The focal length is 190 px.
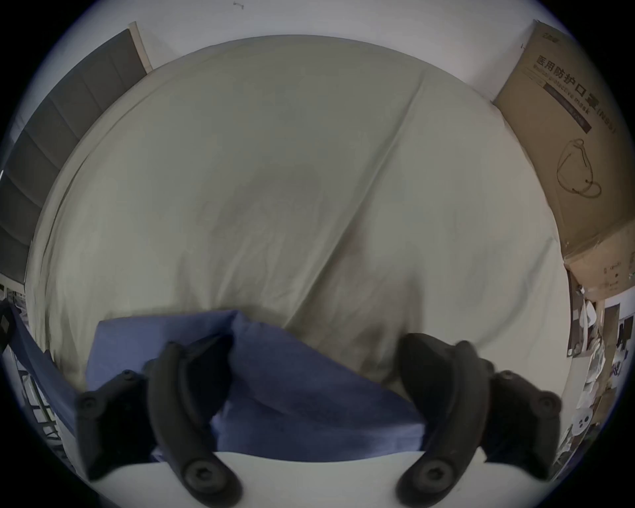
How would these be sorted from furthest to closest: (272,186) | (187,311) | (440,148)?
(440,148) > (272,186) > (187,311)

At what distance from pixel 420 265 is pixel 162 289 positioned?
6.19 inches

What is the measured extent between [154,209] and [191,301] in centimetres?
8.0

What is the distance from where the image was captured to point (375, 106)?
148mm

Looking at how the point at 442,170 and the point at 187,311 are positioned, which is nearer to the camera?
the point at 187,311

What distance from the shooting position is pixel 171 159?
0.383 ft

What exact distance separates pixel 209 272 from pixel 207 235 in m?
0.023

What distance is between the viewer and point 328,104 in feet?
0.468

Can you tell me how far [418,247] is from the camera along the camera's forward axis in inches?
4.09

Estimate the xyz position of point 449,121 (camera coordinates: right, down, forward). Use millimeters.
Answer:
(168, -168, 159)

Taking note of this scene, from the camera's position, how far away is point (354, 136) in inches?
5.06

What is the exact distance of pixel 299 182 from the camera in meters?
0.112

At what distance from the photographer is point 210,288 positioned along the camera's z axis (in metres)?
0.090

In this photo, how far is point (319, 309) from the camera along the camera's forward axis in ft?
0.298

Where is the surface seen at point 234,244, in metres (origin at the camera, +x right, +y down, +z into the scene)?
(-0.046, -0.006, 0.098)

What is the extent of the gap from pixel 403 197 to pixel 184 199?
150mm

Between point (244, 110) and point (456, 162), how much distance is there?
208 mm

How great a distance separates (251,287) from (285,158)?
0.087m

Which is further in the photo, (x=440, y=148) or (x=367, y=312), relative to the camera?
(x=440, y=148)

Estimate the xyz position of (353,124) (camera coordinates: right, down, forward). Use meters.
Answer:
(0.031, -0.111, 0.134)

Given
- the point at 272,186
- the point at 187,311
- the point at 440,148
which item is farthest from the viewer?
the point at 440,148

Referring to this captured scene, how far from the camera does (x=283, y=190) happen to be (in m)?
0.110
